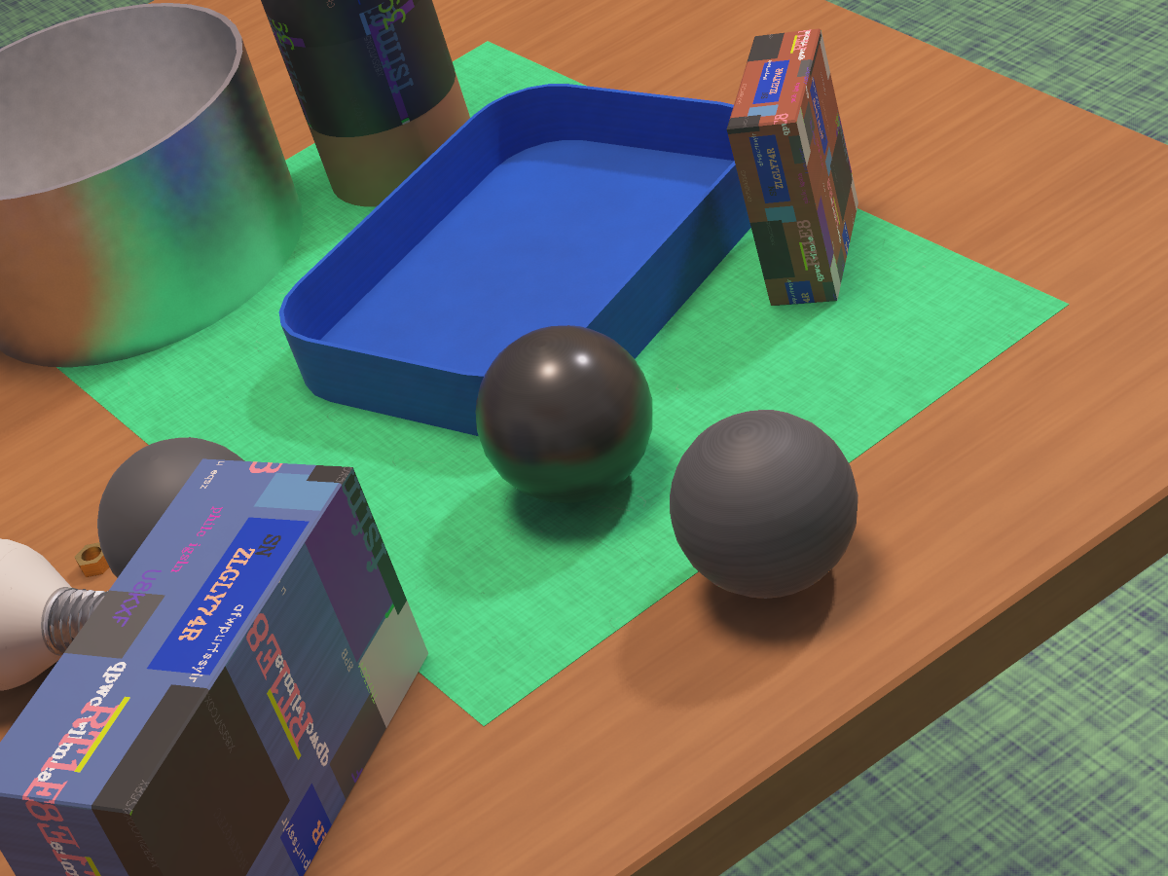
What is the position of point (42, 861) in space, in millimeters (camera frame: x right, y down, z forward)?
(-171, 134, 732)

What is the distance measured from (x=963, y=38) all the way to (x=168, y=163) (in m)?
1.68

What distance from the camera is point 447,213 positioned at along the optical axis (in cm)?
109.2

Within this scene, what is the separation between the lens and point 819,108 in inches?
37.48

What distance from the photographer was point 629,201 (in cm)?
106.1

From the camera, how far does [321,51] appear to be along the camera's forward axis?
3.506 feet

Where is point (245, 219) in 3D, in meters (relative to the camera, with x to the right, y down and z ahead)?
(-0.156, -0.101, 1.070)

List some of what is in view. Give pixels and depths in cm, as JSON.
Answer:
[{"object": "tray", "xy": [520, 246], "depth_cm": 105.4}, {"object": "ball", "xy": [763, 503], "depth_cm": 79.0}]

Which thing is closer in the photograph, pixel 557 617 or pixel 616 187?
pixel 557 617

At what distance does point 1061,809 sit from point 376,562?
0.98m

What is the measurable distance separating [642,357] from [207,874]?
0.33 metres

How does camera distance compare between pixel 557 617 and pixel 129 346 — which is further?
pixel 129 346

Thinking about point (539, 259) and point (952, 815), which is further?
point (952, 815)

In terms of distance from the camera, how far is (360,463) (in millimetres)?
961

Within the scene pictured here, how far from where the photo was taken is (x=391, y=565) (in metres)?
0.83

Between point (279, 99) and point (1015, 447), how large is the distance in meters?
0.52

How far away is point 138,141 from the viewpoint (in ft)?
3.89

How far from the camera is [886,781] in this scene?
1.74m
